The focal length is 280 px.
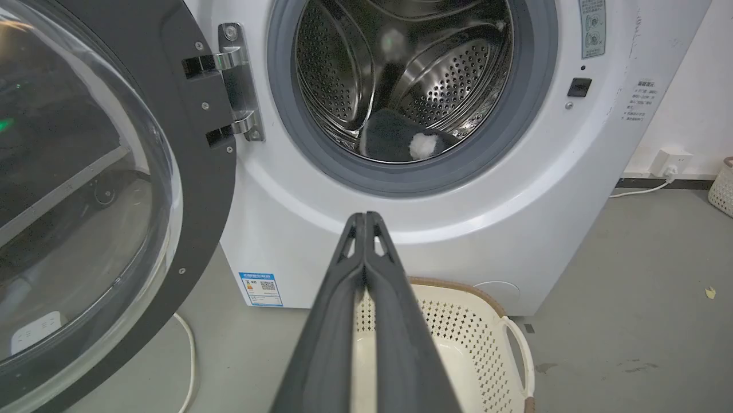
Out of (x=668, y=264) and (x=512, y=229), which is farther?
(x=668, y=264)

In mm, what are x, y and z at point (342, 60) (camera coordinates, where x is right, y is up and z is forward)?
(-46, 333, 673)

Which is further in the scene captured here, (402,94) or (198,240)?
(402,94)

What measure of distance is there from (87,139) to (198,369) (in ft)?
1.592

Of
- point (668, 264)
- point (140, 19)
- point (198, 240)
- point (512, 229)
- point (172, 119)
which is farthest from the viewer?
point (668, 264)

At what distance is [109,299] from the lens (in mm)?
265

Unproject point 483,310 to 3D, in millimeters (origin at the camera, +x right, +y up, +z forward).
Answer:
(210, -194, 479)

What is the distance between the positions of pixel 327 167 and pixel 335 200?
60 mm

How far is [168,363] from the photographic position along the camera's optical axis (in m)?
0.532

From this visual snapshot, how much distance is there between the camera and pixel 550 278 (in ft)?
1.625

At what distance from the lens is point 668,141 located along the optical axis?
0.878m

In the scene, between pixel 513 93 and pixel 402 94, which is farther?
pixel 402 94

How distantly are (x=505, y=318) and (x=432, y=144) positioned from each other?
304 mm

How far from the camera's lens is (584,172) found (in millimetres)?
369

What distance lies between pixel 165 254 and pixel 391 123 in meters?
0.445

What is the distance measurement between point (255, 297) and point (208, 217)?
0.303m

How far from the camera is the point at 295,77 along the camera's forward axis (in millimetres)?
353

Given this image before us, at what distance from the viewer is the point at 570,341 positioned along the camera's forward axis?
55.4 centimetres

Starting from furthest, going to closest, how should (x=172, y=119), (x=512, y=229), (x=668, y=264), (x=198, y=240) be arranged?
(x=668, y=264) → (x=512, y=229) → (x=198, y=240) → (x=172, y=119)

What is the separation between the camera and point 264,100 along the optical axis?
1.187 feet

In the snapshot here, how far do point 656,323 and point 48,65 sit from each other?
1027 mm

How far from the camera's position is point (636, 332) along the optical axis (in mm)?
562

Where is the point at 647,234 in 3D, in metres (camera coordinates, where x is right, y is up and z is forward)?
(0.855, -0.107, 0.791)
